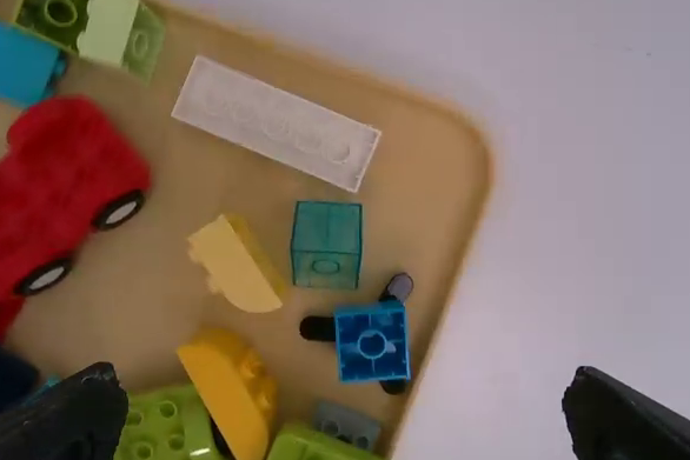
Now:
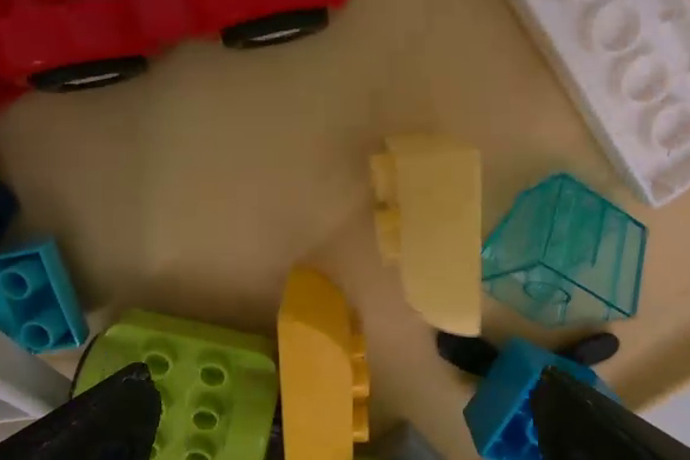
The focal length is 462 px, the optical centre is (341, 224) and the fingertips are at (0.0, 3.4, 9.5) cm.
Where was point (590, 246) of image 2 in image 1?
[326, 229]
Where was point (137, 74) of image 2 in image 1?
[71, 268]
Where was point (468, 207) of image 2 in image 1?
[235, 247]
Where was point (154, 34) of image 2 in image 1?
[62, 241]
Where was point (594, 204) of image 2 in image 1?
[322, 207]
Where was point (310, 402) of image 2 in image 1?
[220, 395]
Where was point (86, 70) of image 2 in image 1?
[39, 273]
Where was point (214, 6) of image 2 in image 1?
[82, 215]
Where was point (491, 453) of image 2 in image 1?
[345, 376]
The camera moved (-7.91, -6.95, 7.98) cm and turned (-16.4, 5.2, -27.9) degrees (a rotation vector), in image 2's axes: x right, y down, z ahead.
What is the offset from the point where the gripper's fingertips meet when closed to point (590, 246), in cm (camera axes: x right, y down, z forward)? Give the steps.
In image 1: (326, 229)
Lens distortion: small
Corrected for the turn = (326, 229) rotated by (16.4, -5.2, 27.9) degrees = (316, 80)
Disparity in x = 316 - 590 = -274 px
Pixels from centre = 316 - 341 = -25 px
Depth = (focal length × move right - pixels from centre × move ahead) / disparity = (462 × (-7.91) - (-25) × 7.98) / (-274) = (-3654.42 - (-199.5)) / (-274) = -3454.92 / (-274) = 12.6 cm
Right of the camera = (x - centre x) × depth / focal length = (590 - 341) × 12.6 / 462 = 6.8 cm
Down from the camera = (y - centre y) × depth / focal length = (246 - 224) × 12.6 / 462 = 0.6 cm
Offset = (right, down, depth) - fingertips = (6.8, 0.6, 12.6) - (0.0, 3.4, 9.5) = (6.8, -2.8, 3.1) cm
Would the fingertips close on that exact spot? no
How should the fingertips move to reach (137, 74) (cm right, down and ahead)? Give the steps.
In image 1: (71, 268)
Lens distortion: small
Corrected for the turn = (71, 268) rotated by (16.4, -5.2, 27.9) degrees = (41, -22)
Disparity in x = 41 - 137 = -96 px
Pixels from centre = 41 - 341 = -300 px
Depth = (focal length × move right - pixels from centre × move ahead) / disparity = (462 × (-7.91) - (-300) × 7.98) / (-96) = (-3654.42 - (-2394)) / (-96) = -1260.42 / (-96) = 13.1 cm
Right of the camera = (x - centre x) × depth / focal length = (137 - 341) × 13.1 / 462 = -5.8 cm
Down from the camera = (y - centre y) × depth / focal length = (74 - 224) × 13.1 / 462 = -4.3 cm
Offset = (right, down, depth) - fingertips = (-5.8, -4.3, 13.1) - (0.0, 3.4, 9.5) = (-5.8, -7.7, 3.6) cm
Would the fingertips close on that exact spot? no
